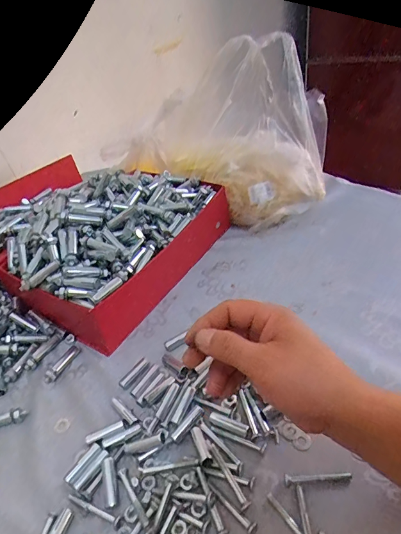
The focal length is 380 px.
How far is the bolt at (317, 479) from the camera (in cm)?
32.5
